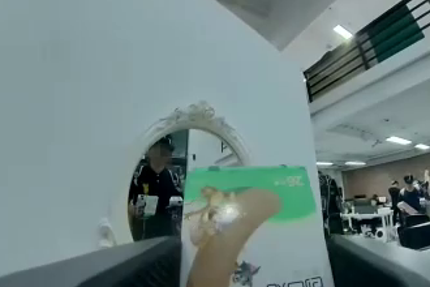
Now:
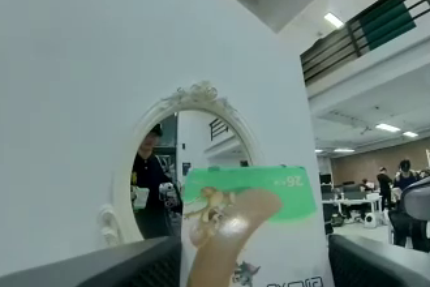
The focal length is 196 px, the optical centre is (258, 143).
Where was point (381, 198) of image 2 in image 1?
[392, 213]
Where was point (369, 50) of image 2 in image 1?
[377, 62]
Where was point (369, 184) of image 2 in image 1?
[380, 198]
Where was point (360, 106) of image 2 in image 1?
[369, 119]
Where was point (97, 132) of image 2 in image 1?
[98, 149]
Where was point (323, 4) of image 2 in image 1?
[332, 16]
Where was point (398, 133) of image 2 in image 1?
[409, 146]
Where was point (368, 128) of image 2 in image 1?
[378, 141]
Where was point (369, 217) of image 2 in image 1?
[380, 232]
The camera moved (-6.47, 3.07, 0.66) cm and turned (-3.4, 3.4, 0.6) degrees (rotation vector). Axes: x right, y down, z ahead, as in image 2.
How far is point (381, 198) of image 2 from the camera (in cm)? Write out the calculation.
In image 1: (392, 213)
Lens distortion: too large to triangulate
Depth by eye ≈ 548.6 cm
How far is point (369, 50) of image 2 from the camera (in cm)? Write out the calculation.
In image 1: (377, 62)
Lens distortion: too large to triangulate
Depth by eye ≈ 279.2 cm
